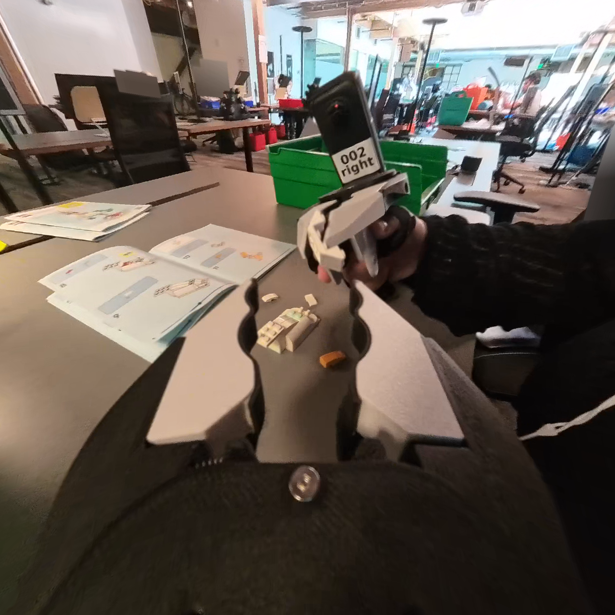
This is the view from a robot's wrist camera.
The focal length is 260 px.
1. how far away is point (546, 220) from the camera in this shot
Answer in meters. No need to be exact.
2.7 metres.
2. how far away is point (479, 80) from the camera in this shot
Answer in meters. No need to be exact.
4.1 metres.
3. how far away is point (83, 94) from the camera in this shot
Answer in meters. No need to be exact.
1.8 metres.
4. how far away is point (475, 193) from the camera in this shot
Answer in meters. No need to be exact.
0.9 metres.
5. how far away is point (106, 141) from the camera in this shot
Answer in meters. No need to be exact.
1.9 metres.
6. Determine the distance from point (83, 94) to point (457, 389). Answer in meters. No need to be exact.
2.9 metres.
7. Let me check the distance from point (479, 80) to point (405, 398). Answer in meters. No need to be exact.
6.1 metres.
